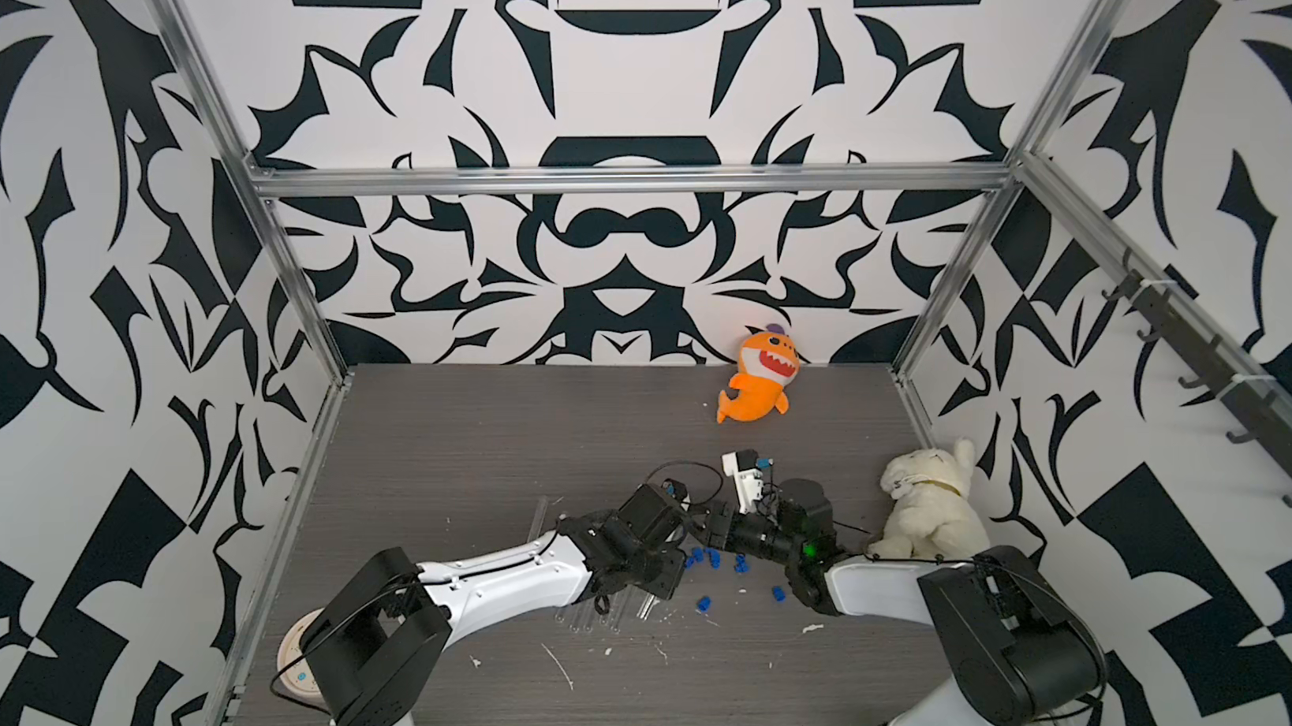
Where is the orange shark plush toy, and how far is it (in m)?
(767, 362), 1.142 m
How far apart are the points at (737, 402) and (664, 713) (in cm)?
57.6
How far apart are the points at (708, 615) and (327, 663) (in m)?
0.587
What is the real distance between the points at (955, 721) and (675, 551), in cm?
33.5
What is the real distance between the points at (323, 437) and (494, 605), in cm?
83.6
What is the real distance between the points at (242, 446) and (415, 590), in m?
0.646
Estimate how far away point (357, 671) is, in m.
0.456
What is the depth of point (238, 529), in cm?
94.6
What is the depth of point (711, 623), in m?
0.901
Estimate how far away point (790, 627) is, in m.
0.893
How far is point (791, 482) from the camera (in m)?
0.760
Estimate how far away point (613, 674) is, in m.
0.853
